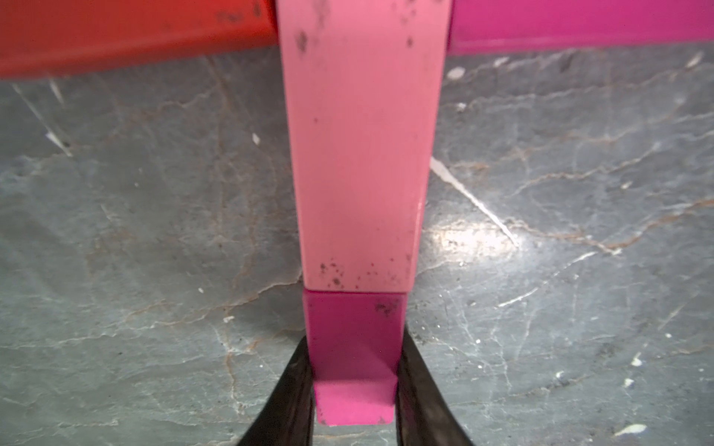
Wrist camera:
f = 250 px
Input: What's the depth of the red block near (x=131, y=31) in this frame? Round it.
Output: 4 centimeters.
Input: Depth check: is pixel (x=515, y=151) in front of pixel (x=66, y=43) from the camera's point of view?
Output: No.
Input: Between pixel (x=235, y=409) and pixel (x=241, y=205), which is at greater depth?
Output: Pixel (x=235, y=409).
